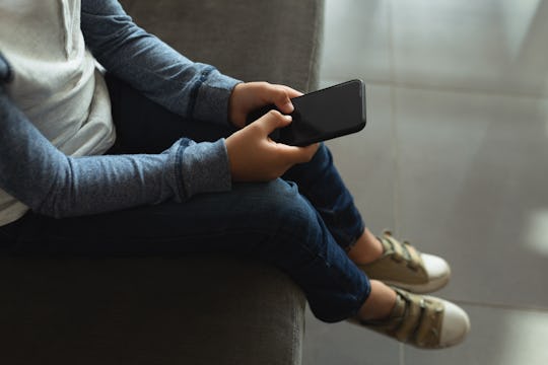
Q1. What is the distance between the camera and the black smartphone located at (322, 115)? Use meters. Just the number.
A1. 1.004

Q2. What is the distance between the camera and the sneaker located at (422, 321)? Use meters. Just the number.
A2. 1.154

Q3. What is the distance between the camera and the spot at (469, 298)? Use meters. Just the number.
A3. 1.252

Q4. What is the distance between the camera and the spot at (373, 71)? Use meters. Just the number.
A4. 1.617

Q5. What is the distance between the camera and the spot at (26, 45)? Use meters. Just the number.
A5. 0.887

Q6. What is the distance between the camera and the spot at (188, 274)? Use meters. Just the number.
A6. 0.957

